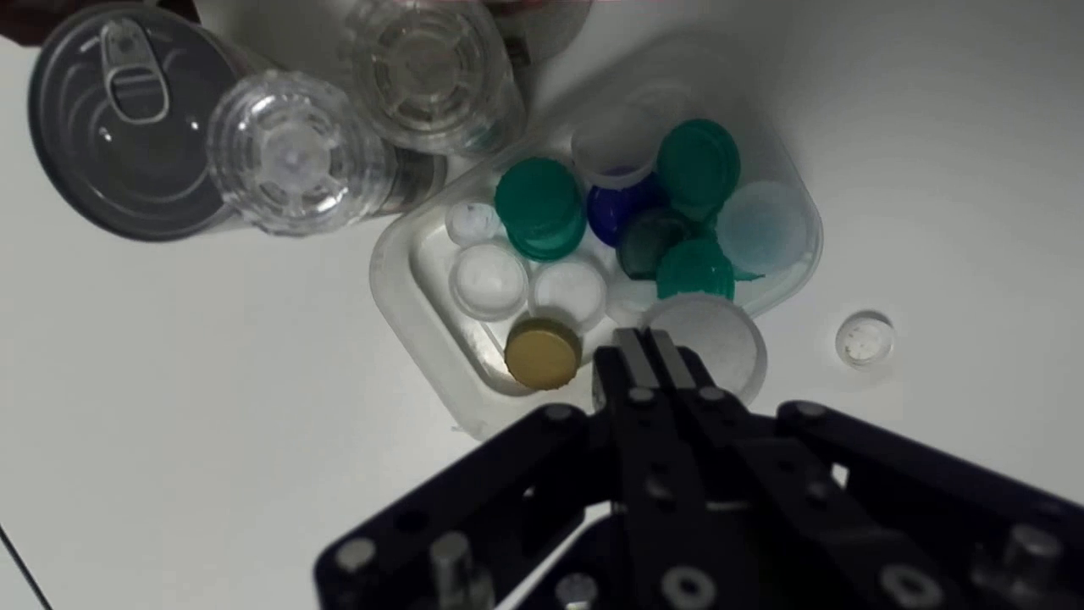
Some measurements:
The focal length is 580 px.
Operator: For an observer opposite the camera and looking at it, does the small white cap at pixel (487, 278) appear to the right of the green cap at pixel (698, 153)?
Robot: Yes
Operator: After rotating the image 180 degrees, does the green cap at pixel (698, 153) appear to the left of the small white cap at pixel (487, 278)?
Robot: Yes
